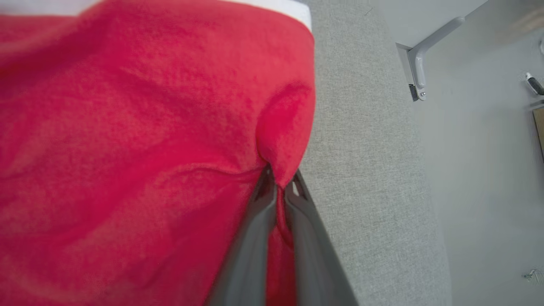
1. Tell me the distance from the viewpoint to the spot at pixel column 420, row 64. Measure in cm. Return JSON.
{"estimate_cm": 73.8}
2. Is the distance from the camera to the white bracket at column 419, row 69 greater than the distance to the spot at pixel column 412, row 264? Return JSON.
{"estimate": true}
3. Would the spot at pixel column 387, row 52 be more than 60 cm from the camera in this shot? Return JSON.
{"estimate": false}
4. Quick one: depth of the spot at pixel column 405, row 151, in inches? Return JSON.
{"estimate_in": 8.2}
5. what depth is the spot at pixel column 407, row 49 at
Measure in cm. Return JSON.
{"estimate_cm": 76.1}
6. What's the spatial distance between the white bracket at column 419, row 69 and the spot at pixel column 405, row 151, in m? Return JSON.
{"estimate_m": 0.730}
